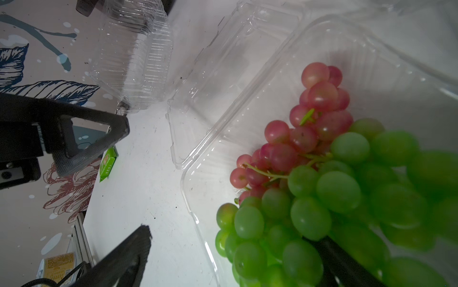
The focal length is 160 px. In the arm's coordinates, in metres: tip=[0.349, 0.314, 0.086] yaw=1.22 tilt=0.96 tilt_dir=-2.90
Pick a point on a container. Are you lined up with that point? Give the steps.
Container: at (398, 94)
Where the gripper would land if it went straight down: (235, 231)
Offset right in the image ~ 0.097 m
Offset up in the image ~ 0.086 m
Image right, in the arm's axes = (cos(yaw), sin(yaw)) = (cos(1.22), sin(1.22)) = (0.344, 0.939)
Image up, in the arm's axes = (-sin(yaw), cos(yaw)) = (-0.939, 0.344)
Move = offset right * image right + offset up * image up = 0.097 * (0.344, 0.939) + 0.086 * (-0.939, 0.344) = (-0.047, 0.121) m
New position = tip + move = (0.349, 0.314) + (-0.047, 0.121) = (0.302, 0.435) m
Length of the move = sqrt((-0.047)**2 + 0.121**2) = 0.130 m
Lined up (within 0.02 m)? 0.130 >= 0.02, so no
